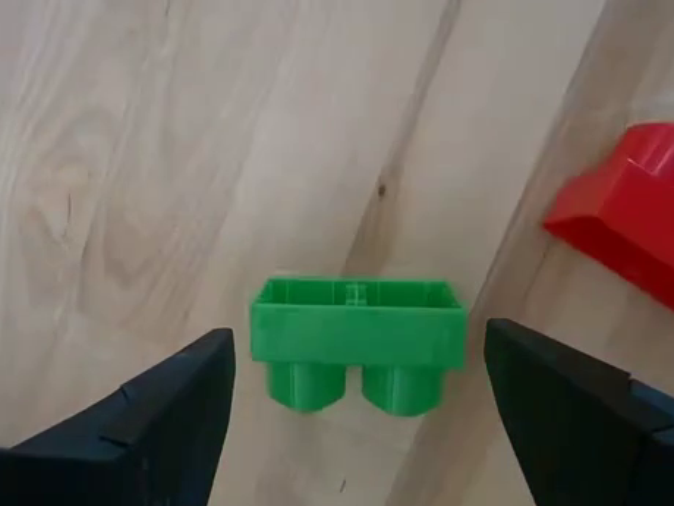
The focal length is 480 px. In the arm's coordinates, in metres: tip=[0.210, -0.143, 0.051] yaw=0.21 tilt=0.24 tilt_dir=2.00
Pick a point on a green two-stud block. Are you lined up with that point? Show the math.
Green two-stud block: pixel (359, 326)
Going straight down, the gripper lands at: (344, 333)
Error right in the picture ≈ 0.005 m
Error up in the picture ≈ 0.002 m
Picture right, in the arm's axes = (cos(yaw), sin(yaw)) = (cos(0.21), sin(0.21)) = (0.978, 0.208)
Picture up, in the arm's axes = (-sin(yaw), cos(yaw)) = (-0.208, 0.978)
Move = error right · picture right + error up · picture up = 0.005 · (0.978, 0.208) + 0.002 · (-0.208, 0.978) = (0.004, 0.003) m
Target = tip + move = (0.210, -0.143) + (0.004, 0.003) = (0.214, -0.140) m
Length of the move = √(0.004² + 0.003²) = 0.005 m
Lined up (within 0.02 m)? 0.005 < 0.02, so yes
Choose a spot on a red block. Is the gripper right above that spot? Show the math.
Red block: pixel (665, 220)
Going straight down, the gripper lands at: (344, 333)
Error right in the picture ≈ 0.083 m
Error up in the picture ≈ 0.030 m
Picture right, in the arm's axes = (cos(yaw), sin(yaw)) = (cos(0.21), sin(0.21)) = (0.978, 0.208)
Picture up, in the arm's axes = (-sin(yaw), cos(yaw)) = (-0.208, 0.978)
Move = error right · picture right + error up · picture up = 0.083 · (0.978, 0.208) + 0.030 · (-0.208, 0.978) = (0.075, 0.047) m
Target = tip + move = (0.210, -0.143) + (0.075, 0.047) = (0.285, -0.096) m
Length of the move = √(0.075² + 0.047²) = 0.089 m
Lined up (within 0.02 m)? 0.089 ≥ 0.02, so no
